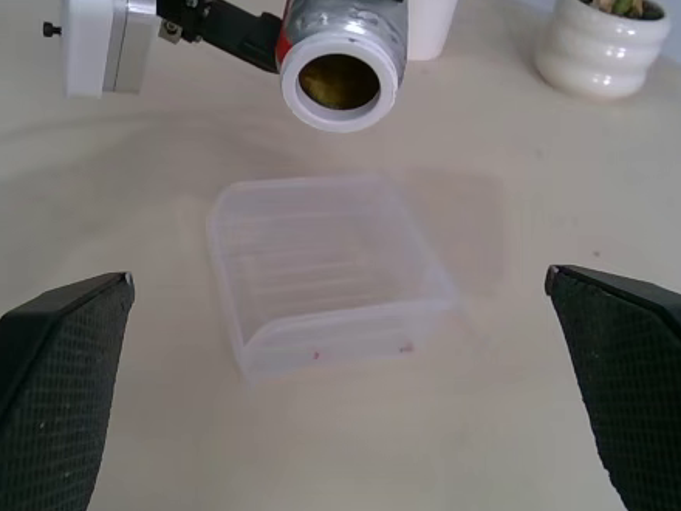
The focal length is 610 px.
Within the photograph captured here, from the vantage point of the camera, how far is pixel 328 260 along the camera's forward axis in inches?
13.34

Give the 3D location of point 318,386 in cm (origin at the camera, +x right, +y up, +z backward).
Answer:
(-1.0, -5.8, -27.6)

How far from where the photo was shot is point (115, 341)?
9.5 cm

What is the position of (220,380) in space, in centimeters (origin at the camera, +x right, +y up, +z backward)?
(-5.3, -5.5, -27.1)

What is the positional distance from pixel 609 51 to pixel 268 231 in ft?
1.12

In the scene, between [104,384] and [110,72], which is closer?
[104,384]

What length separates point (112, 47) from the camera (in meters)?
0.22

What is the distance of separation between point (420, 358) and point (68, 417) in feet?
0.78

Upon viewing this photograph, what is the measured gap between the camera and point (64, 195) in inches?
13.63

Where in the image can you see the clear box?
[327,268]

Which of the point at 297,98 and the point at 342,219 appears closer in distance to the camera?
the point at 297,98

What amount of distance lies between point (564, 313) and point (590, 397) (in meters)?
0.01

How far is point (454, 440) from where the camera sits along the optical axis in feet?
0.87

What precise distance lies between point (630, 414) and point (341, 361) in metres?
0.21

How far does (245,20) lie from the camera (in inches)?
10.96

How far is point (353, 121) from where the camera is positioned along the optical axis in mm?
245

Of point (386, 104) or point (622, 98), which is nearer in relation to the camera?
point (386, 104)

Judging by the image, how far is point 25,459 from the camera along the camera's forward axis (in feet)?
0.20
